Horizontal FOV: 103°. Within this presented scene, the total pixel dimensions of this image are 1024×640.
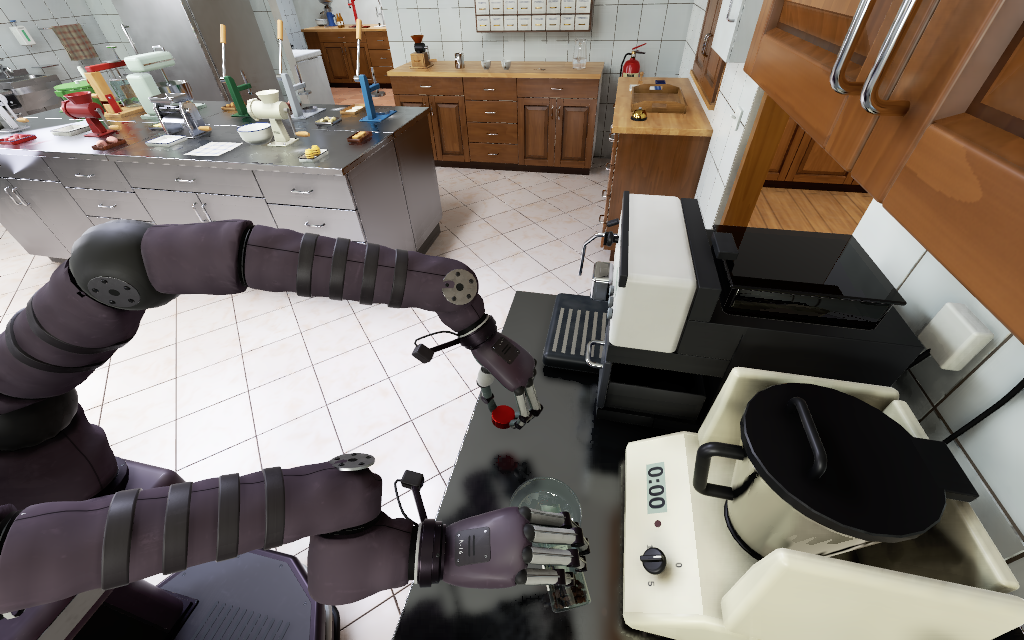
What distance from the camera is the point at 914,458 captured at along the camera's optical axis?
0.408 metres

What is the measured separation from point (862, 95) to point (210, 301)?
310.8 cm

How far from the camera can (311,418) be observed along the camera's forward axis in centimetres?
185.1

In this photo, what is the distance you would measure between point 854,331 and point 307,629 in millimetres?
1359

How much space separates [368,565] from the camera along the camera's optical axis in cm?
40.9

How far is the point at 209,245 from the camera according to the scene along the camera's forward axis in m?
0.426

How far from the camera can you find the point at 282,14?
687.3 cm

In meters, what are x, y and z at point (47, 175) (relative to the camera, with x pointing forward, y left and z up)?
(2.310, 2.640, 0.821)

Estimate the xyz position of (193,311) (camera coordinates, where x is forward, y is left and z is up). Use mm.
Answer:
(2473, 1938, 52)

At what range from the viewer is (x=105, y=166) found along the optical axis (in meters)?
2.171

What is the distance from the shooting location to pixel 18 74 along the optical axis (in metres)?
3.930

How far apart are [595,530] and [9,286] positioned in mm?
4130

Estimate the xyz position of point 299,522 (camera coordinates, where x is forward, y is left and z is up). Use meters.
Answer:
(0.375, 0.196, -0.187)

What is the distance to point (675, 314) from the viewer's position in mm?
593

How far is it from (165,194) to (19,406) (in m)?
2.258

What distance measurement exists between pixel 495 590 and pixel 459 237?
270.9 cm

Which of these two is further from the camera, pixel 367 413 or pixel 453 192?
pixel 453 192

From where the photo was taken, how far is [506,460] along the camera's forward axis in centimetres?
72.8

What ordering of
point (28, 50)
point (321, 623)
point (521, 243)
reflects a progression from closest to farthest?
point (321, 623) < point (521, 243) < point (28, 50)

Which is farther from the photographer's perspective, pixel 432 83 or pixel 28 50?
pixel 28 50

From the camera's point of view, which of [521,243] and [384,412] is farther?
[521,243]

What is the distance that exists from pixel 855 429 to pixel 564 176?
3772 millimetres

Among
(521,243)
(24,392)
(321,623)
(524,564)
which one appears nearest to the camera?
(524,564)
